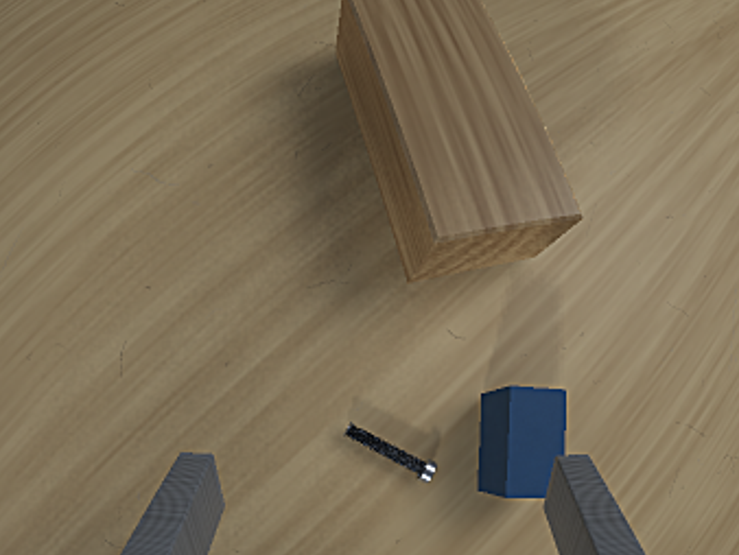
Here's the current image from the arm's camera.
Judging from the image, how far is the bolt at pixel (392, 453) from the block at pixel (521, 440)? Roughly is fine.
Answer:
About 40 millimetres.
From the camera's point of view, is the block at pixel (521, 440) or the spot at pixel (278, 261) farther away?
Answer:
The spot at pixel (278, 261).
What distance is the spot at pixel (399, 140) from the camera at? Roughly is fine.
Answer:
About 149 millimetres.
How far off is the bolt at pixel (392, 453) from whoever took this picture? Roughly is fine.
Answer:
About 151 millimetres.
